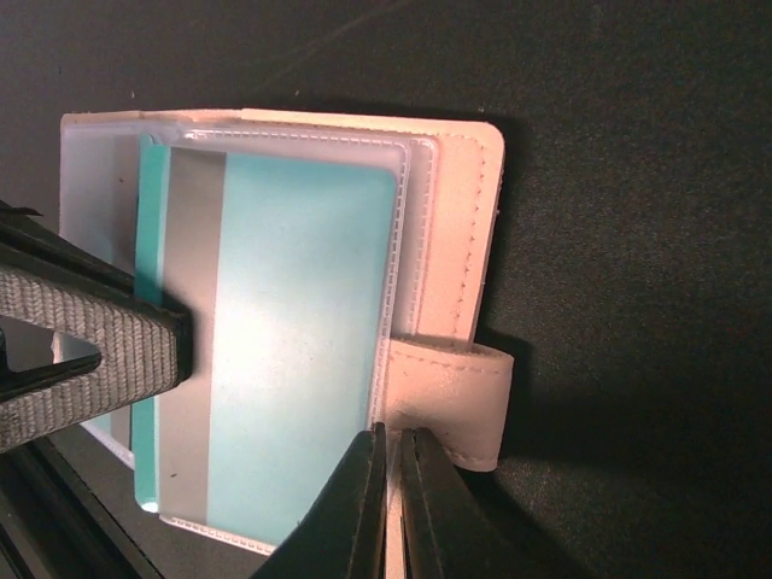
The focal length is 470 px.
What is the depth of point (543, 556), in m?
0.085
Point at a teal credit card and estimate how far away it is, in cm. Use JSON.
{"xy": [274, 246], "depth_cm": 9.5}
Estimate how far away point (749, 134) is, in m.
0.071
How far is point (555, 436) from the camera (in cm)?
8.5
